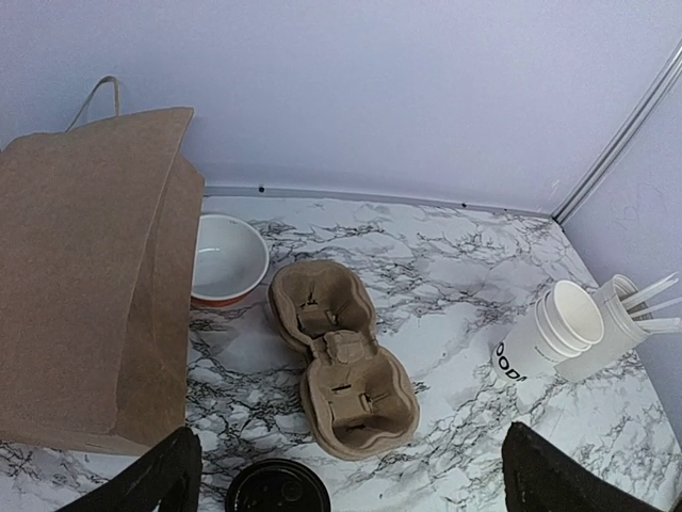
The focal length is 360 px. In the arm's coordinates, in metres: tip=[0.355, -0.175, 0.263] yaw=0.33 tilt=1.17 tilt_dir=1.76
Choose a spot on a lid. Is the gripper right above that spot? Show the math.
Lid: at (275, 484)
Where the gripper would land: (264, 495)
Error right in the picture ~ 0.009 m
Error up in the picture ~ 0.011 m
Picture right, in the arm's axes = (cos(yaw), sin(yaw)) = (cos(0.33), sin(0.33)) = (0.946, 0.324)
Picture up, in the arm's axes = (-sin(yaw), cos(yaw)) = (-0.324, 0.946)
Move = error right * picture right + error up * picture up = 0.009 * (0.946, 0.324) + 0.011 * (-0.324, 0.946) = (0.005, 0.013) m
Target = tip + move = (0.355, -0.175) + (0.005, 0.013) = (0.360, -0.162) m
Length of the move = sqrt(0.005**2 + 0.013**2) = 0.014 m
Lined up (within 0.02 m)? 0.014 < 0.02, so yes
